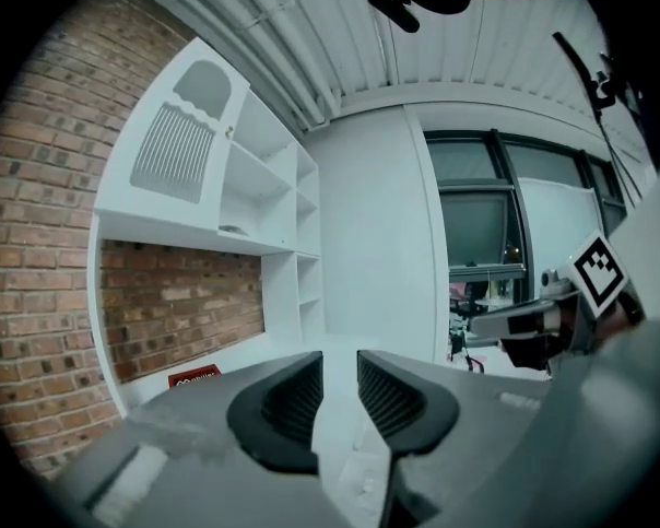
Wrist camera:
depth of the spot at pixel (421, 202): 109.7cm
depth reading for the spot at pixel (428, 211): 107.6cm
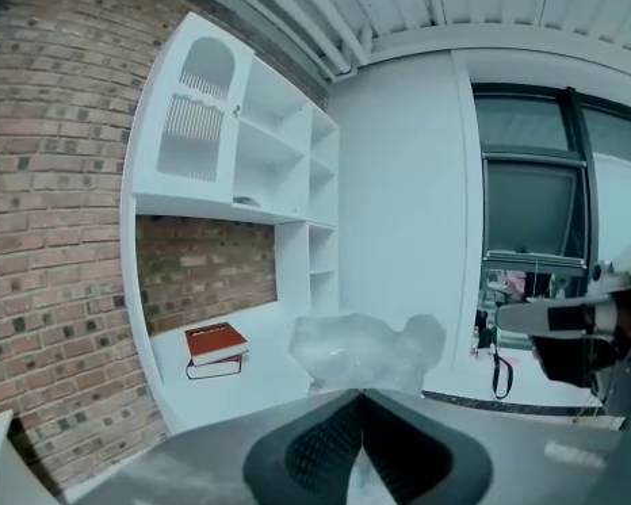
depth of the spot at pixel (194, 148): 55.1cm
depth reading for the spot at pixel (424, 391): 112.6cm
